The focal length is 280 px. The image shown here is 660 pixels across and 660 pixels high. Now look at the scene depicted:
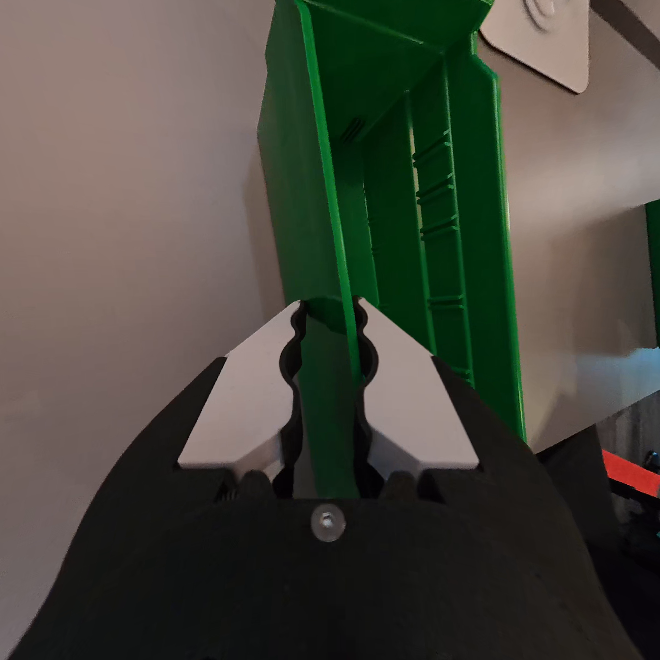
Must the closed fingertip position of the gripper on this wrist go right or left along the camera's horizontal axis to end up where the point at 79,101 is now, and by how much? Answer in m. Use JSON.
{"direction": "left", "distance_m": 0.131}

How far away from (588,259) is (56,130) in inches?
22.06

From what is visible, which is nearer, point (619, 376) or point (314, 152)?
point (314, 152)

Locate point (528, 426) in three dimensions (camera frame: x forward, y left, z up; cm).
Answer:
(33.6, -24.1, -11.6)

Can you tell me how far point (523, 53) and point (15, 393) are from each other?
522 mm

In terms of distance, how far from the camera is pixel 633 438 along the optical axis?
2209 millimetres

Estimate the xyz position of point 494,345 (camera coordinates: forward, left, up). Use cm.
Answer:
(16.5, -9.8, -0.9)

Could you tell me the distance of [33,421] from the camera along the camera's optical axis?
0.14 metres

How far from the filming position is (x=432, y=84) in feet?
0.55

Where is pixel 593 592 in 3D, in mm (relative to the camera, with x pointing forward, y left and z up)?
(44, -42, -42)

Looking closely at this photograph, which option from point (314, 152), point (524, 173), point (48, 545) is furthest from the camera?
point (524, 173)

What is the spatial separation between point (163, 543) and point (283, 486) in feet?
0.55

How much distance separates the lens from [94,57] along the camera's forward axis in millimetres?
146

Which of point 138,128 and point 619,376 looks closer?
point 138,128

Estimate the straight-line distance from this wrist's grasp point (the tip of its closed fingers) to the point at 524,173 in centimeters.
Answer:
32.3

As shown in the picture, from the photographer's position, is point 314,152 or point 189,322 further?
point 189,322

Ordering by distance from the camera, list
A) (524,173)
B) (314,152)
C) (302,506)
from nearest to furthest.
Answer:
(302,506)
(314,152)
(524,173)

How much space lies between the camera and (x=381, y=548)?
1.81 inches

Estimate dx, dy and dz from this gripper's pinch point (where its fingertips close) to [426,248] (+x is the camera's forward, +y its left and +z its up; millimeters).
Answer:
(38, -66, 40)

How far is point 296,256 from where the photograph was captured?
15.2cm

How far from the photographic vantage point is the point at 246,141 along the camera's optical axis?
181mm

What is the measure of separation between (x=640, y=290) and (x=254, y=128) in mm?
651

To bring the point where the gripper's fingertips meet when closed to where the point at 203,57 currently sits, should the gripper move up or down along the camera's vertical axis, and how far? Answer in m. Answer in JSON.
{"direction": "up", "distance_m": 0.151}

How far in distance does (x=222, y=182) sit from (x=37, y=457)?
0.594ft

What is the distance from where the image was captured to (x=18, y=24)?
133 mm

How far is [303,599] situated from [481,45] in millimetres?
433

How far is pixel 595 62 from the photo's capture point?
1.250ft
